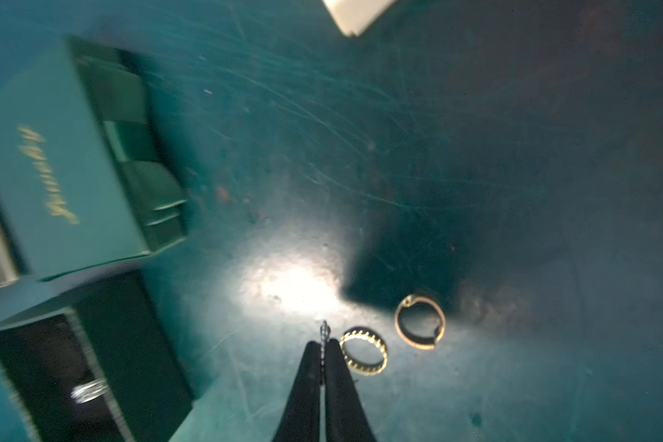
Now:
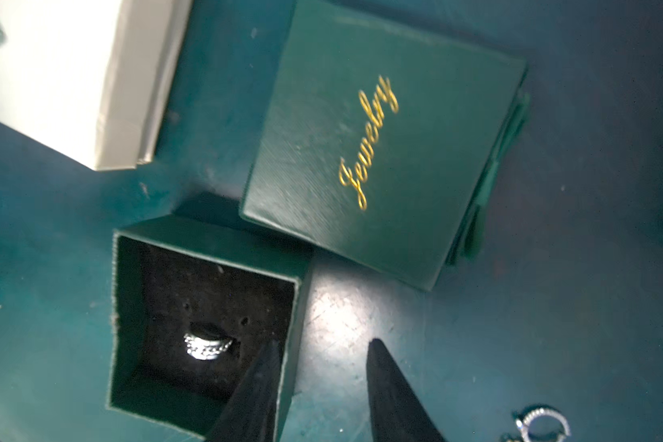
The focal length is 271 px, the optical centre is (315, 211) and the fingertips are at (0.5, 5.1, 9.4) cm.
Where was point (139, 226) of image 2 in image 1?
[1, 322]
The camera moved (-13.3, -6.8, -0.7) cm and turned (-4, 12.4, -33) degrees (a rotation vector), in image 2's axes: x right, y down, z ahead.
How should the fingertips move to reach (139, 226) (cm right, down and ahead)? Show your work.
Same point in image 1: (1, 322)
Lens distortion: small
Corrected for the turn = (1, 322) rotated by (4, -12.4, 33) degrees = (-195, 60)
Parallax in x = -195 - 139 = -334 px
Pixels from centre = -195 - 315 = -510 px
Depth = (focal length · move right - pixels from centre · move ahead) / parallax = (271 · (-13.3) - (-510) · (-0.7)) / (-334) = (-3604.3 - 357) / (-334) = -3961.3 / (-334) = 11.9 cm
Right of the camera = (x - centre x) · depth / focal length = (139 - 315) · 11.9 / 271 = -7.7 cm
Down from the camera = (y - centre y) · depth / focal length = (226 - 211) · 11.9 / 271 = 0.7 cm
From the fingertips = (right, down, depth) - fingertips = (-7.7, 0.7, 11.9) - (0.5, 5.1, 9.4) = (-8.2, -4.4, 2.5) cm
Would the fingertips close on that exact spot? no
